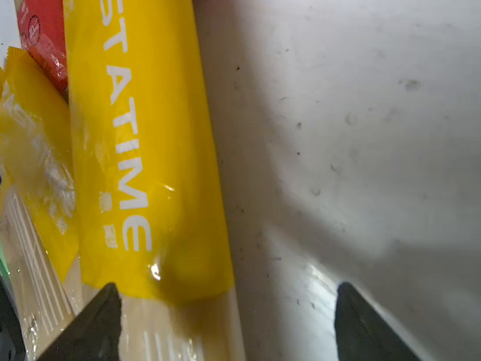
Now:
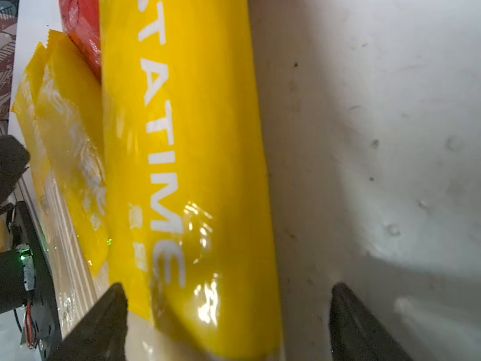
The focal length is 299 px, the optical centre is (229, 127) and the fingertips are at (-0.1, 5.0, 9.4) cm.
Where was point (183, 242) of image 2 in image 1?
[149, 214]
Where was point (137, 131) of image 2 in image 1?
[104, 127]
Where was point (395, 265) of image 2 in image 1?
[318, 217]
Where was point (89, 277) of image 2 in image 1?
[57, 289]
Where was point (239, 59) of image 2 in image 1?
[190, 62]
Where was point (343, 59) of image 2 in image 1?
[272, 61]
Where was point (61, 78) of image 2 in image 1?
[22, 92]
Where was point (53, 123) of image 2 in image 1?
[14, 137]
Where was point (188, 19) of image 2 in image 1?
[147, 30]
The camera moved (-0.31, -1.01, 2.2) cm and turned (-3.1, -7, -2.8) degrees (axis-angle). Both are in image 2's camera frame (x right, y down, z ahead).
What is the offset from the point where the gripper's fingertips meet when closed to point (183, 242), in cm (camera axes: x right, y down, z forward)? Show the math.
In image 1: (149, 214)
Lens distortion: small
Corrected for the turn = (149, 214) rotated by (3.1, 7, 2.8) degrees = (184, 192)
Shift in y = 192 - 242 = -50 px
Pixels from centre = 192 - 127 = 65 px
Depth = (focal length * move down - pixels from centre * move ahead) / shift = (299 * (-1.01) - 65 * 2.2) / (-50) = (-301.99 - 143) / (-50) = -444.99 / (-50) = 8.9 cm
Right of the camera ~ -1.4 cm
Down from the camera ~ 3.2 cm
From the fingertips = (right, down, depth) - fingertips = (-1.4, 3.2, 8.9) - (-0.1, 5.0, 9.4) = (-1.3, -1.8, -0.5) cm
Between the fingers? no
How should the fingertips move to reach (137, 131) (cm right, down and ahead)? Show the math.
In image 1: (104, 127)
Lens distortion: small
Corrected for the turn = (104, 127) rotated by (3.1, 7, 2.8) degrees = (145, 106)
Shift in y = 106 - 131 = -25 px
Pixels from centre = 106 - 127 = -21 px
Depth = (focal length * move down - pixels from centre * move ahead) / shift = (299 * (-1.01) - (-21) * 2.2) / (-25) = (-301.99 - (-46.2)) / (-25) = -255.79 / (-25) = 10.2 cm
Right of the camera = (x - centre x) * depth / focal length = (137 - 229) * 10.2 / 299 = -3.1 cm
Down from the camera = (y - centre y) * depth / focal length = (131 - 127) * 10.2 / 299 = 0.1 cm
From the fingertips = (right, down, depth) - fingertips = (-3.1, 0.1, 10.2) - (-0.1, 5.0, 9.4) = (-3.0, -4.9, 0.8) cm
Between the fingers? no
